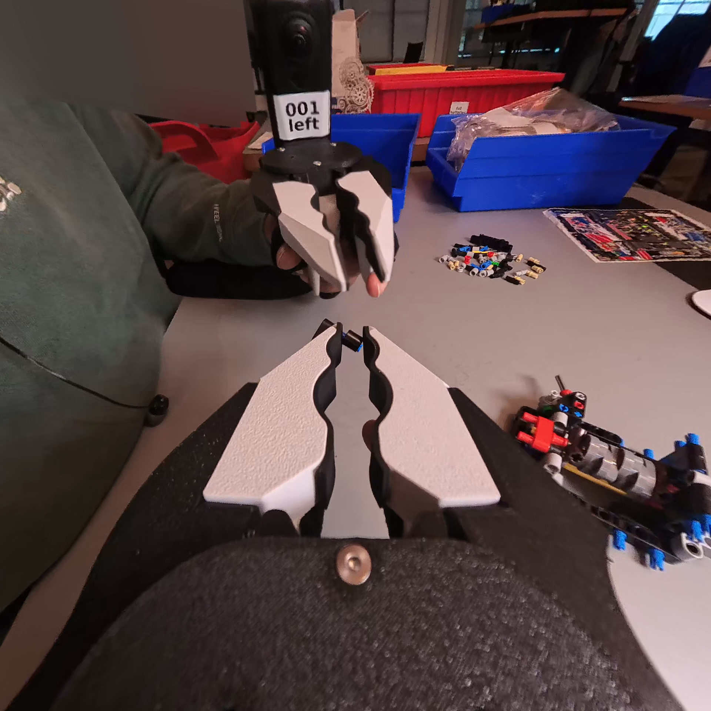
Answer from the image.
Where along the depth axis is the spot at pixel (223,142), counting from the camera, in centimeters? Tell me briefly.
The spot at pixel (223,142) is at a depth of 75.0cm.
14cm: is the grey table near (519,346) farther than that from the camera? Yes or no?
Yes.
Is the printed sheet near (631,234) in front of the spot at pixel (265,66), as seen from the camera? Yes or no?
No.
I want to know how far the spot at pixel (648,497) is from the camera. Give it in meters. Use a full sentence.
The spot at pixel (648,497) has a depth from the camera of 0.155m.
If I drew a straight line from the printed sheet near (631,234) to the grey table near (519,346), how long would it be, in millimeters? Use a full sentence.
The actual distance between the printed sheet near (631,234) and the grey table near (519,346) is close to 318mm.
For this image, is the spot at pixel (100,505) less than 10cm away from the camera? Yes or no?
No.
